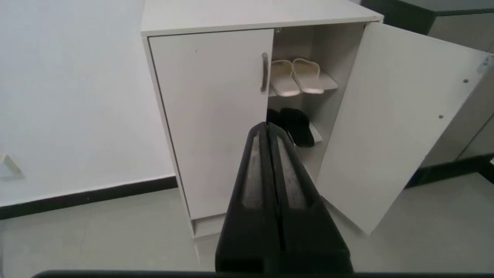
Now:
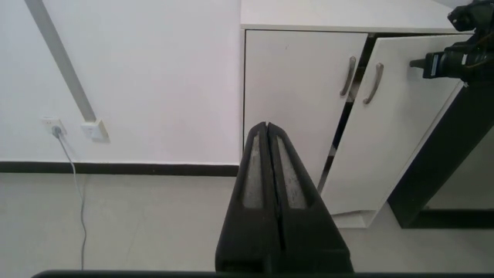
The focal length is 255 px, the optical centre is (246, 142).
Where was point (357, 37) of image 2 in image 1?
[264, 33]
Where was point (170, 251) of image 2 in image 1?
out of view
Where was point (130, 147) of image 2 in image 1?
[52, 178]
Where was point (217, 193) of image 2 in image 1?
[163, 208]
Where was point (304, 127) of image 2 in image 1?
[233, 127]
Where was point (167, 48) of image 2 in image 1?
[72, 63]
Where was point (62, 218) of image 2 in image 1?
out of view
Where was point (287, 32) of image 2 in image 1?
[193, 35]
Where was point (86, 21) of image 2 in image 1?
out of view
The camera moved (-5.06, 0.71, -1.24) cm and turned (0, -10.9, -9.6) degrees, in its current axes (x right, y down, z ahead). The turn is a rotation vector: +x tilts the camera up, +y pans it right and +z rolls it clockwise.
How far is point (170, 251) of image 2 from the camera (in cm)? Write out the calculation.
In image 1: out of view, so can't triangulate
Depth ≈ 89.6 cm
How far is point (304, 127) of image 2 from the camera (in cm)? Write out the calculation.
In image 1: (233, 127)
Lens distortion: small
Without the rotation = (233, 127) rotated by (0, 10.9, 9.6) degrees = (284, 129)
Parallax in x = 284 − 304 = -20 px
Pixels from centre = 284 − 246 = 38 px
Depth = (focal length × move right − pixels from centre × move ahead) / parallax = (255 × (-5.06) − 38 × (-1.24)) / (-20) = (-1290.3 − (-47.12)) / (-20) = -1243.18 / (-20) = 62.2 cm
